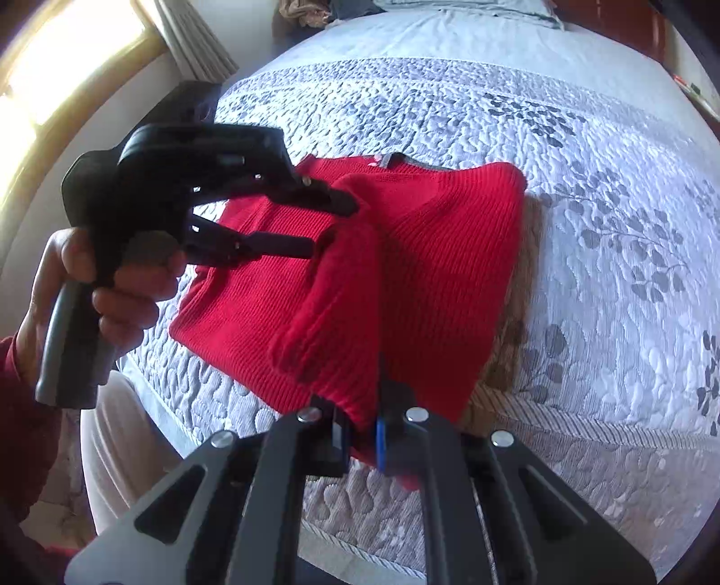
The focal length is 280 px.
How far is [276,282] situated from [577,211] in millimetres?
319

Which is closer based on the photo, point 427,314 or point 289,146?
point 427,314

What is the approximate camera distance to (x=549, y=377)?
16.6 cm

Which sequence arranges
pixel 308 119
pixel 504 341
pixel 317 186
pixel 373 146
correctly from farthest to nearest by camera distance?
1. pixel 308 119
2. pixel 373 146
3. pixel 504 341
4. pixel 317 186

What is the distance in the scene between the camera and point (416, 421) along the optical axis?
0.243 feet

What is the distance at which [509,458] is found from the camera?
0.055 metres

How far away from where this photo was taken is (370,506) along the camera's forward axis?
0.158 meters

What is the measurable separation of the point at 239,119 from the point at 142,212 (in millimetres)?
534

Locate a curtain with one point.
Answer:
[192,41]

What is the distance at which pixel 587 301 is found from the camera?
0.180 meters

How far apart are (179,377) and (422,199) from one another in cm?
30.4

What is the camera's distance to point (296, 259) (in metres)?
0.233

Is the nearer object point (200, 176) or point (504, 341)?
point (200, 176)

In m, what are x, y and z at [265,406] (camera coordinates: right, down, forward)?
(-0.080, 0.092, 0.205)

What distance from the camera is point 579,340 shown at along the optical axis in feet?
0.557

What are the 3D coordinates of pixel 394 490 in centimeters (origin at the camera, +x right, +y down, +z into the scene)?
(2.4, 14.0, 16.0)

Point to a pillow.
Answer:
[473, 8]

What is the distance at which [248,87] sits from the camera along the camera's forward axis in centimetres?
57.6

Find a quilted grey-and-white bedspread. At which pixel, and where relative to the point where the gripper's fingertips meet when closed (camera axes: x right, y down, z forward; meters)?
(584, 202), offset (0.254, -0.143, 0.092)

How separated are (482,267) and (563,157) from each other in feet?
0.852
